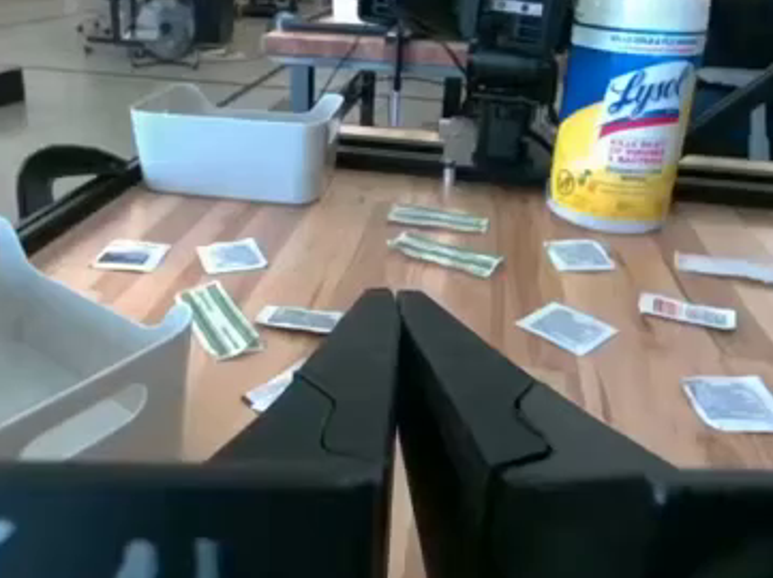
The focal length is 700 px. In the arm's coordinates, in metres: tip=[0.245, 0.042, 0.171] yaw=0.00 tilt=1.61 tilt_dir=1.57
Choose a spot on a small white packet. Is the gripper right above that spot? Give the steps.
Small white packet: at (737, 407)
Spot straight below the gripper: below the image
Offset right in the image ≈ 0.222 m
Offset up in the image ≈ 0.241 m
Image right, in the arm's axes = (cos(yaw), sin(yaw)) = (cos(0.00), sin(0.00)) = (1.000, 0.000)
Image up, in the arm's axes = (-sin(yaw), cos(yaw)) = (0.000, 1.000)
Move = offset right × image right + offset up × image up = 0.222 × (1.000, 0.000) + 0.241 × (0.000, 1.000) = (0.222, 0.241) m
Goal = tip + move = (0.245, 0.042) + (0.222, 0.241) = (0.467, 0.283) m
Length of the move = √(0.222² + 0.241²) = 0.328 m
Lined up (within 0.02 m)? 0.328 ≥ 0.02, so no
